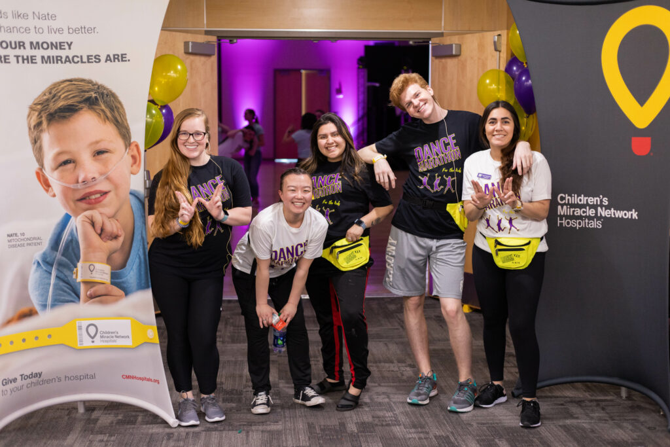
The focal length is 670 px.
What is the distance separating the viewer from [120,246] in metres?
2.89

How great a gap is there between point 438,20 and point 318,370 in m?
2.96

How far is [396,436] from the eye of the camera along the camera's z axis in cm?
295

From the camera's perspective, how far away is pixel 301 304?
3285 millimetres

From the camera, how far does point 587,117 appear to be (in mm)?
3156

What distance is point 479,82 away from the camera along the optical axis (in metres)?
4.55

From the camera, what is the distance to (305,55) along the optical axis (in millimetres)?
18406

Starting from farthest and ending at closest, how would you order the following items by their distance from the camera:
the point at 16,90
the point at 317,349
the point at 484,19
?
1. the point at 484,19
2. the point at 317,349
3. the point at 16,90

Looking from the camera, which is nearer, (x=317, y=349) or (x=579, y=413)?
(x=579, y=413)

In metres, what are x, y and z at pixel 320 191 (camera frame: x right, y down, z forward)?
(-0.07, -0.15, 3.20)

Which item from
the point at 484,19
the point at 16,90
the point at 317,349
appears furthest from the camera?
the point at 484,19

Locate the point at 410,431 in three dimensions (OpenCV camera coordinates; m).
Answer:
(0.34, 0.94, 3.00)

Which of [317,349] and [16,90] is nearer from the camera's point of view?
[16,90]

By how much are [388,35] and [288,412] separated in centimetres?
324

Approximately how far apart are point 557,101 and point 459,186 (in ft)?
2.03

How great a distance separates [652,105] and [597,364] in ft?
4.22

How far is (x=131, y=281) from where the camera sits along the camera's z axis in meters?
2.92

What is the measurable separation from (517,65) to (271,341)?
2.42 m

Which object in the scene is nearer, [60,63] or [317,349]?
[60,63]

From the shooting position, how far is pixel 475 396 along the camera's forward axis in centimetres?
332

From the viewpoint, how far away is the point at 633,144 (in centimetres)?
309

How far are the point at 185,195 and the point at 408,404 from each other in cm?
151

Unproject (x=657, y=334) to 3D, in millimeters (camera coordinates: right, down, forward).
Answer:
(1519, 523, 3135)
